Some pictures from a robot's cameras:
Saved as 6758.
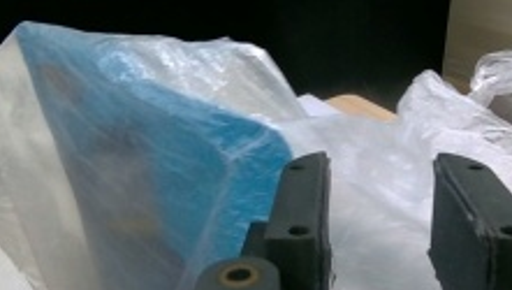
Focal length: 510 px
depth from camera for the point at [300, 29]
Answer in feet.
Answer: Roughly 4.9 feet.
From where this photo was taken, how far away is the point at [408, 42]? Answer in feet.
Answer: It's roughly 4.7 feet from the lens.
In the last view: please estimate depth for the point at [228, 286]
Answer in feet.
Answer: Close to 0.2 feet.
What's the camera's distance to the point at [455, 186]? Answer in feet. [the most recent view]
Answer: Roughly 0.3 feet.
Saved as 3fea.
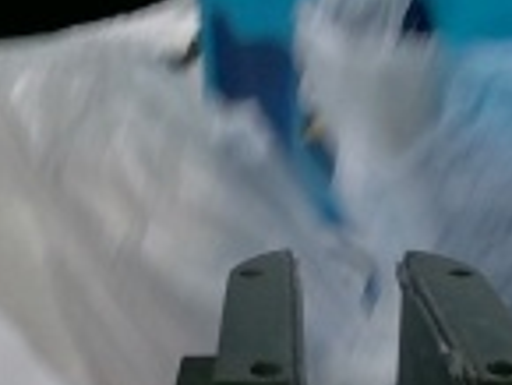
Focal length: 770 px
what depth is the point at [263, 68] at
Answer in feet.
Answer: The point at [263, 68] sits about 0.9 feet away.
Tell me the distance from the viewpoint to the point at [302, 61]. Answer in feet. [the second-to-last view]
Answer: 5.0 feet.
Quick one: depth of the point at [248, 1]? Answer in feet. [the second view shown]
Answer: 0.8 feet, roughly.
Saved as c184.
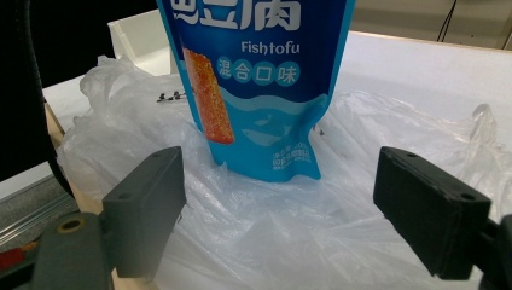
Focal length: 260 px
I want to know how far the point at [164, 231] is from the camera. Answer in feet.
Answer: 0.3 feet from the camera.
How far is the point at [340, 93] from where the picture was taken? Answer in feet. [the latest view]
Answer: That's 1.1 feet.
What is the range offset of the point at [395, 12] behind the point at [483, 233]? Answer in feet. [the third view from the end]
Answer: Just about 4.4 feet.
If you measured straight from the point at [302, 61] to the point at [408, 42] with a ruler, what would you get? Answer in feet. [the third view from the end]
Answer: ~1.0 feet
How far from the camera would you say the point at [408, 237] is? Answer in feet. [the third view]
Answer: Its depth is about 0.3 feet.
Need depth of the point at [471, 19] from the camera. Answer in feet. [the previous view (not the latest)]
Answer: 0.6 feet, roughly.
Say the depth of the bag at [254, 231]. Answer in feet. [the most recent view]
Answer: Looks like 0.7 feet.
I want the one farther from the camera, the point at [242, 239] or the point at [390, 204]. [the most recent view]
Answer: The point at [242, 239] sits farther back.
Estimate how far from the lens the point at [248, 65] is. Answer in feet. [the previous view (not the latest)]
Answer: 0.9 feet from the camera.
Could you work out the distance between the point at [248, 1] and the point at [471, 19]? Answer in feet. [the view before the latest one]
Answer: Estimated: 0.3 feet.
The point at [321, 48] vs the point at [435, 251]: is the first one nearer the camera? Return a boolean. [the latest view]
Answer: False
